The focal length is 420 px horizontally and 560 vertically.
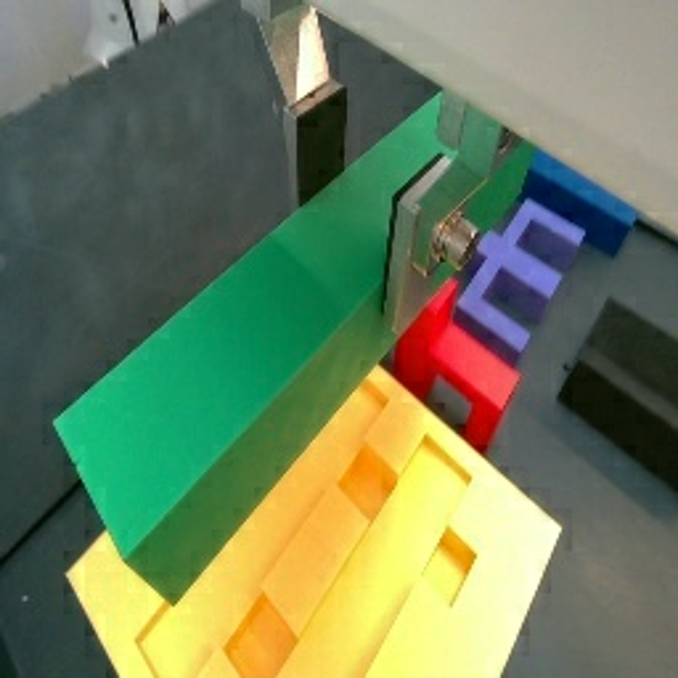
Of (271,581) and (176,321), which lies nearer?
(176,321)

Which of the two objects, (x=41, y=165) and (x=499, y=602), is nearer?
(x=499, y=602)

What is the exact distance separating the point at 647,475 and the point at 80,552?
1.515 ft

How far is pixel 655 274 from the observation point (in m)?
0.447

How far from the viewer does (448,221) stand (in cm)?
10.3

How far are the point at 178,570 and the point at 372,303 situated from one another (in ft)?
0.257

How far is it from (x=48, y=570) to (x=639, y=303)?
574 millimetres

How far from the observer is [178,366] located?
11.0 centimetres

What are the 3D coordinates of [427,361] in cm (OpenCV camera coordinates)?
(7.8, 1.2, 33.4)

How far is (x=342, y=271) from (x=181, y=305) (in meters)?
0.300

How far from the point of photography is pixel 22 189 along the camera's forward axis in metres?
0.323

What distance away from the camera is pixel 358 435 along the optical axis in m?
0.318

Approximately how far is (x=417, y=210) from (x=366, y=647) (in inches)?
8.61

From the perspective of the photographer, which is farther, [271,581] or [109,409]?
[271,581]

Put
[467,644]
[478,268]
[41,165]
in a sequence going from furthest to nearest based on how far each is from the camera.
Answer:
[478,268]
[41,165]
[467,644]

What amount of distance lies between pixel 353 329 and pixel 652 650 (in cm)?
31.1

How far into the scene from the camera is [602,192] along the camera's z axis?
1.495 ft

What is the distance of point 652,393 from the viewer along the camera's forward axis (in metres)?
0.370

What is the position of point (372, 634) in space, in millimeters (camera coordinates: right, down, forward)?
(25, 134, 253)

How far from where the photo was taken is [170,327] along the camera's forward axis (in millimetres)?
116

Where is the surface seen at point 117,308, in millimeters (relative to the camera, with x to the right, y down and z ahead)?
(-187, -22, 361)

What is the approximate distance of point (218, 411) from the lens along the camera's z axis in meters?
0.105

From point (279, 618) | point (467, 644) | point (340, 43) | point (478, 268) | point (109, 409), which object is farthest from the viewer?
point (340, 43)
